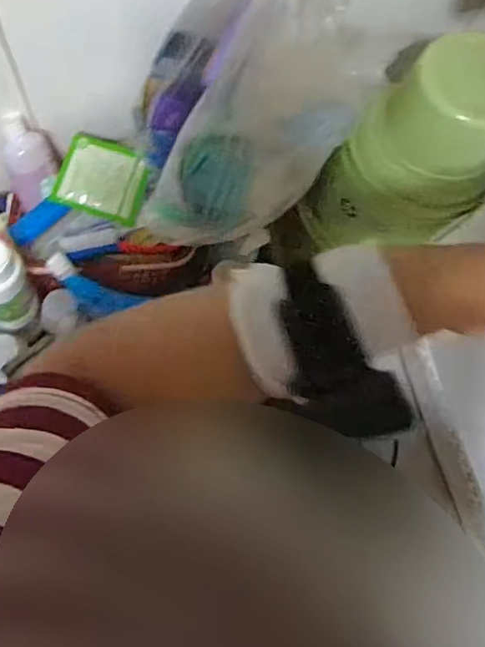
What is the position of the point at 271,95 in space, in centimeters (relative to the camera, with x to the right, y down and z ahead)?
(2.4, -18.3, 42.6)

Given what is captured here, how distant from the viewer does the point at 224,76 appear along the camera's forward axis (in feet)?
1.385

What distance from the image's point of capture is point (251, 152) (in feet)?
1.527

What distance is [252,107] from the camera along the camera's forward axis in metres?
0.432

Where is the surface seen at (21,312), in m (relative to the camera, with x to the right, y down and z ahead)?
(-0.254, -0.013, 0.618)

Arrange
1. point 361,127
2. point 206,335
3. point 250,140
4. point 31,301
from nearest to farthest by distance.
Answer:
point 206,335
point 250,140
point 361,127
point 31,301

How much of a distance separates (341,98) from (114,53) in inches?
12.22

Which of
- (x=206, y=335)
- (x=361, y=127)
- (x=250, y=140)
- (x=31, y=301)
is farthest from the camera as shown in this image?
(x=31, y=301)

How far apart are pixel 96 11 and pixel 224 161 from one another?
0.265m

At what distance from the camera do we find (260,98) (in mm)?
427

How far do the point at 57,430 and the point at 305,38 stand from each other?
0.331 metres

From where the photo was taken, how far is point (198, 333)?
0.333 meters

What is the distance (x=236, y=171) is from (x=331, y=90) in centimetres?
10.5

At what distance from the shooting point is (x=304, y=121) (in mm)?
447

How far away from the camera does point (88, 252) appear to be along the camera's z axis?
0.602 meters

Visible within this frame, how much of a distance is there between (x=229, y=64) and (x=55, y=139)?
0.319 m

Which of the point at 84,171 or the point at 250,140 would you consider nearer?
the point at 250,140

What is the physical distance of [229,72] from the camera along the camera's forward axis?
418 mm

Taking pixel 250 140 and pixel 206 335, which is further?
pixel 250 140

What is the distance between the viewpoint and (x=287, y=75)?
1.367ft

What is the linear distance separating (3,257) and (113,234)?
0.135 m

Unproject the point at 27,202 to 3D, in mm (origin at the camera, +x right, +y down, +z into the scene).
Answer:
(-270, -151, 652)
